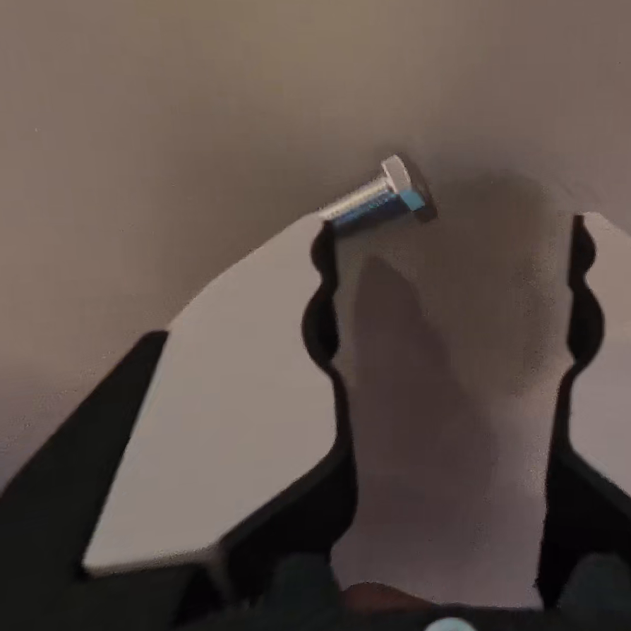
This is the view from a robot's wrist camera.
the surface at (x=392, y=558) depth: 0.188 metres
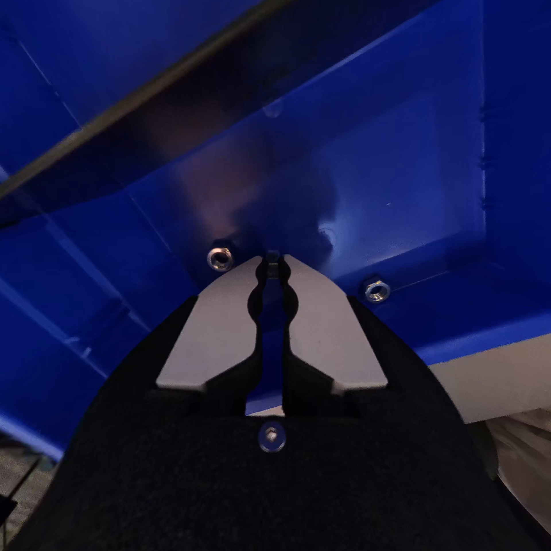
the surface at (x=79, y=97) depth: 0.110 metres
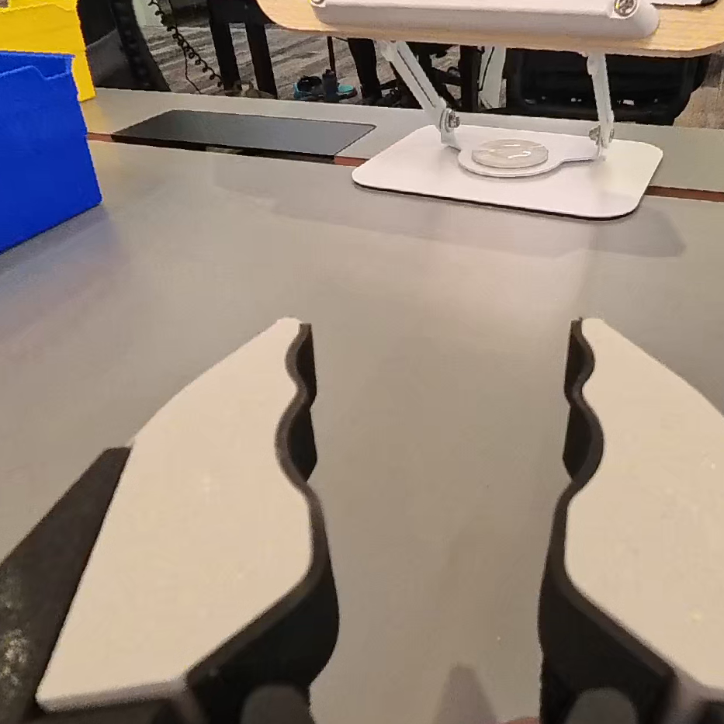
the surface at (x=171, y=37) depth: 4.480 metres
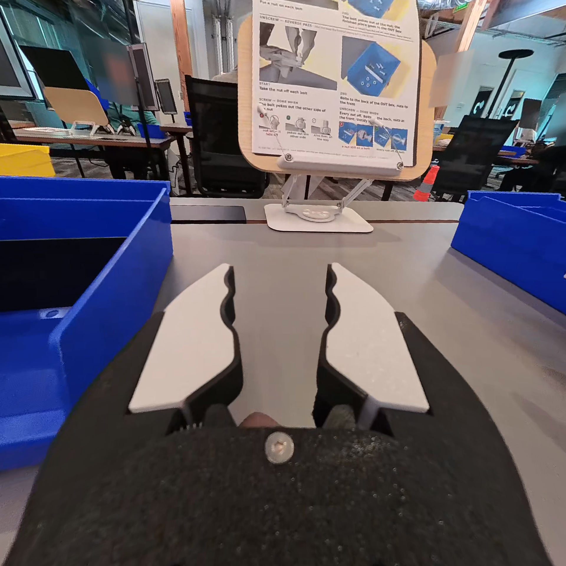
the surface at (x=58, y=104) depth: 1.757 metres
